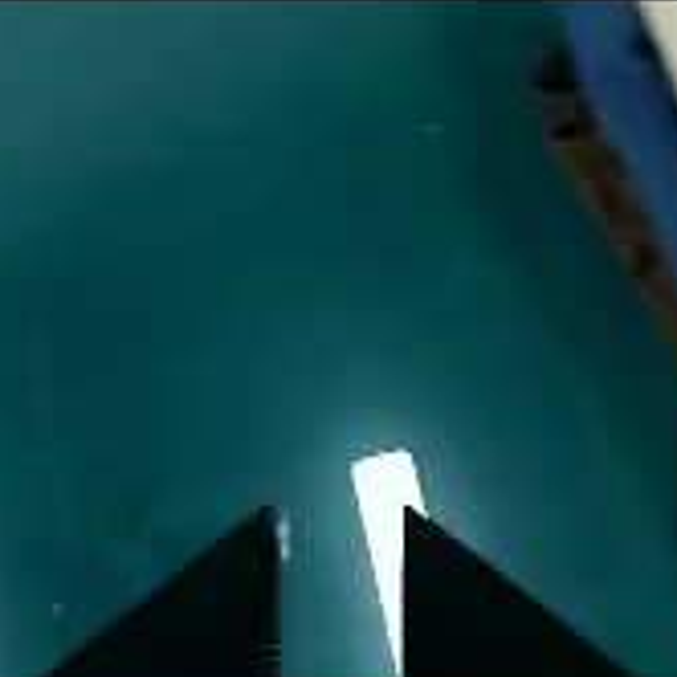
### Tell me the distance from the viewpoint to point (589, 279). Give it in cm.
40.6 centimetres

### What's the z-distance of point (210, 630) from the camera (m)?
0.114 metres

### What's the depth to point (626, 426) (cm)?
39.4 centimetres

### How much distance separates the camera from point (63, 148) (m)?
0.515 metres

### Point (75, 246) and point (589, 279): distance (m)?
0.277 metres

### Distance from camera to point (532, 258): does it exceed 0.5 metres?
nope

